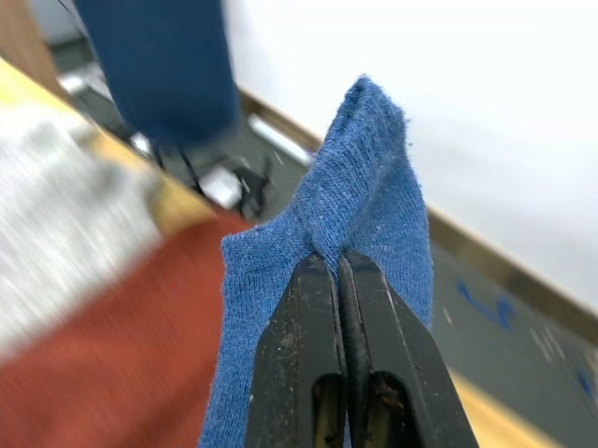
what is distance of the blue sock located at (361, 195) to the camera
Report lengths in metres. Just the number.
0.108

farther from camera: point (522, 270) than point (100, 429)?
Yes.

How far is point (154, 332) from me, looking through this camera in metres? Just the number.
0.189

From the camera's point of view, is point (124, 220) or point (50, 407) farther away?
point (124, 220)

Out of point (106, 371) and point (21, 30), which is closer in?
point (106, 371)

